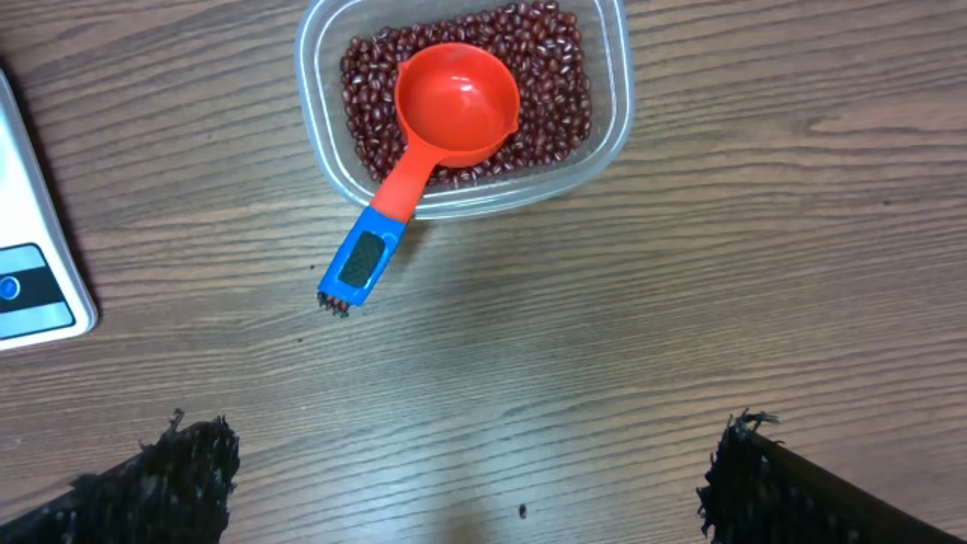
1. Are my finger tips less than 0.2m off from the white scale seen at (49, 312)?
No
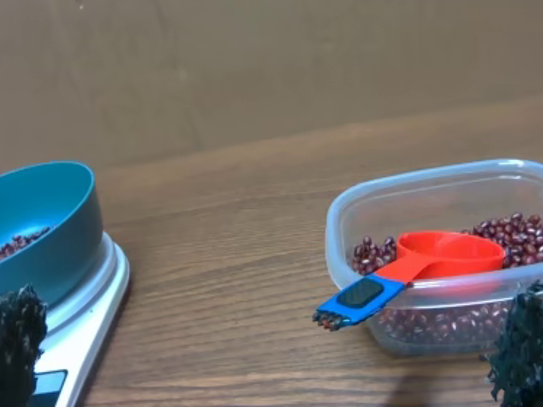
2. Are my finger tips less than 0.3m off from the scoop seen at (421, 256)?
Yes
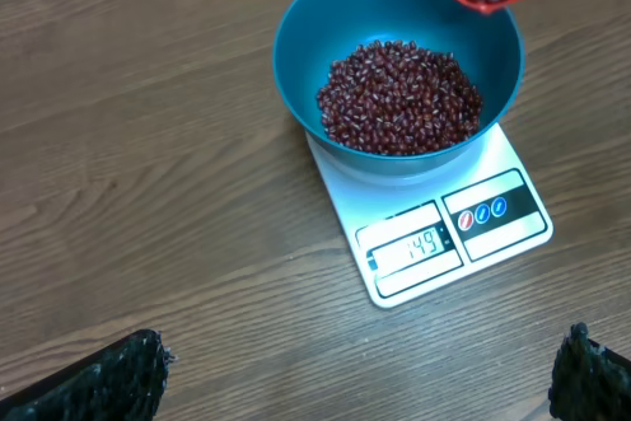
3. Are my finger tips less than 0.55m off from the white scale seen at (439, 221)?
Yes
